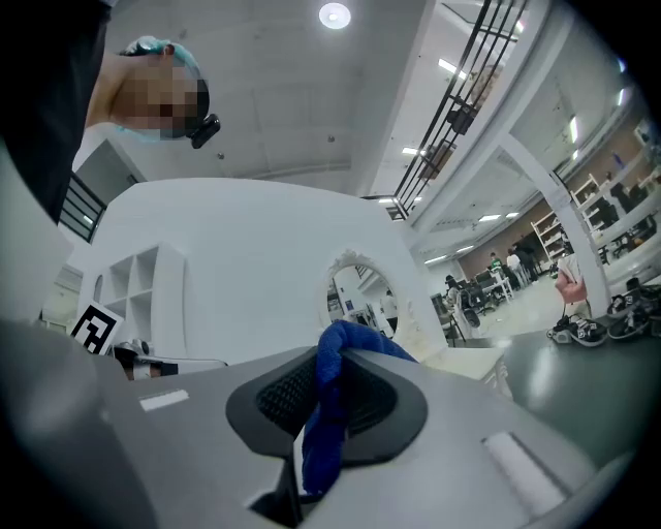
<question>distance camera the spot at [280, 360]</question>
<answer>8.1 centimetres.</answer>
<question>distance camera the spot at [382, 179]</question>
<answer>465.4 centimetres.</answer>
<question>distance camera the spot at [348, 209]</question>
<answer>123.3 centimetres.</answer>
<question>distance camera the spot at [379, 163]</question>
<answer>404.3 centimetres.</answer>
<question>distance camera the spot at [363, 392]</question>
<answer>7.2 centimetres.</answer>
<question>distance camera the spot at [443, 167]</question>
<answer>197.9 centimetres.</answer>
